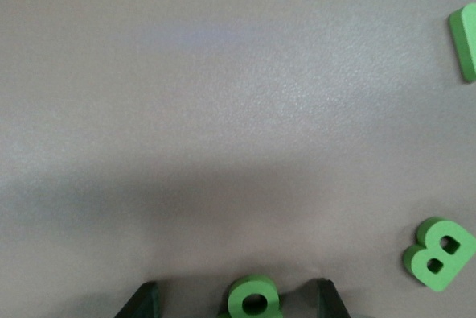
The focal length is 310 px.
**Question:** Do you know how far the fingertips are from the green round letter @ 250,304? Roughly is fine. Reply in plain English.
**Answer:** The green round letter @ 250,304 sits 17 millimetres from the gripper's fingertips.

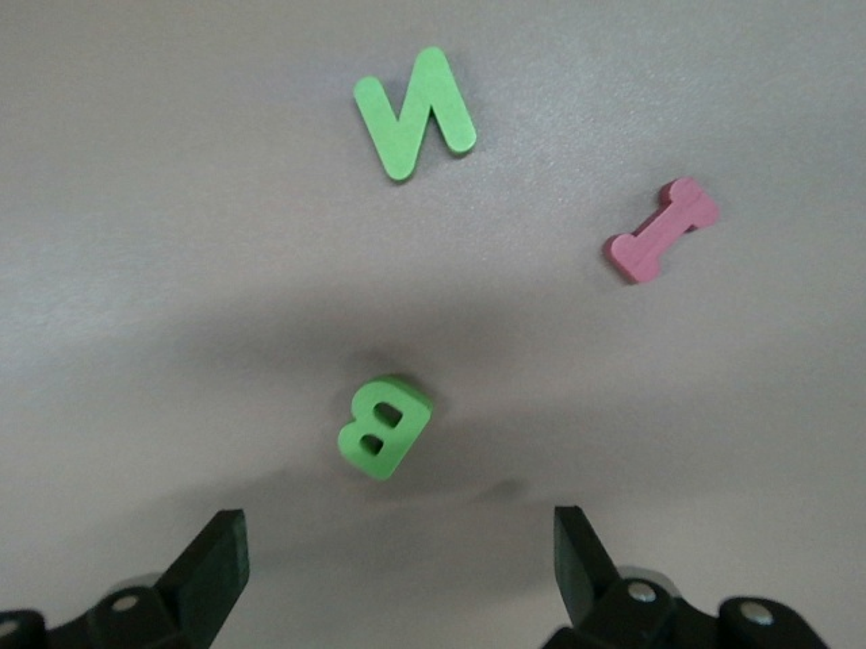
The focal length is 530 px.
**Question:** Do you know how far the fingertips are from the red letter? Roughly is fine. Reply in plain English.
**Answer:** The red letter sits 119 millimetres from the gripper's fingertips.

